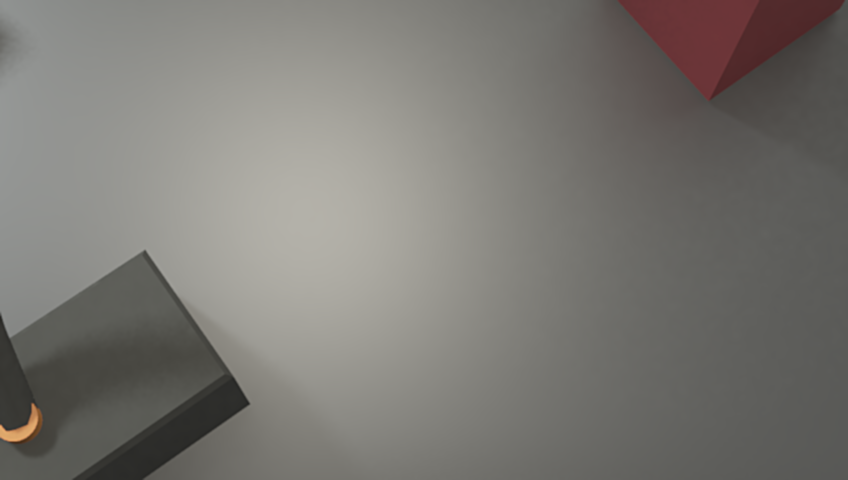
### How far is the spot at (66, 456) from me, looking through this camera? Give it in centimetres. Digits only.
39.1

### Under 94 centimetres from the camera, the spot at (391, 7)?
Yes

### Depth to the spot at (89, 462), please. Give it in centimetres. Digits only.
39.0

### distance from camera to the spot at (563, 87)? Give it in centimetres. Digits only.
48.8

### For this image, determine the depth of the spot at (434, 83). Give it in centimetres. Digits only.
48.9

